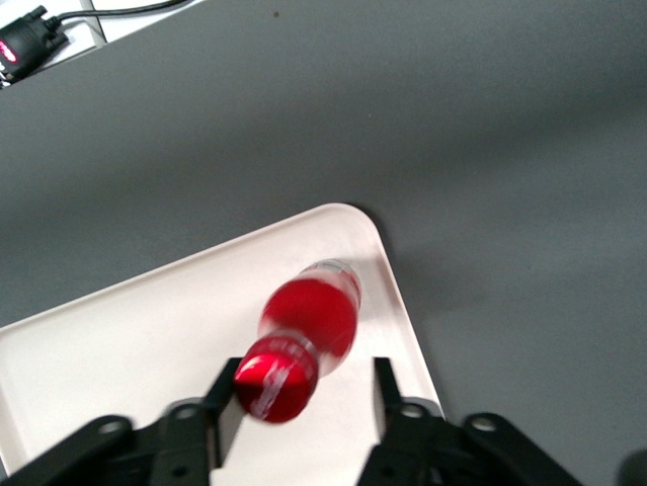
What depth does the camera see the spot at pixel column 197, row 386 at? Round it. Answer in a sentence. I'd say 13 in.
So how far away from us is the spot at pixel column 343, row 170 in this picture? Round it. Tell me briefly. About 12 in.
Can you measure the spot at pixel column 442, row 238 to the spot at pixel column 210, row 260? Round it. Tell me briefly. Just about 7 in.
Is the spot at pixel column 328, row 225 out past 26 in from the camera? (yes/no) no
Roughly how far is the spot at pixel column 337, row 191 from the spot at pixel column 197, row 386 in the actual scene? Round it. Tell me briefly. About 8 in.
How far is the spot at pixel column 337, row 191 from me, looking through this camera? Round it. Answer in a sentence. It's about 12 in away.
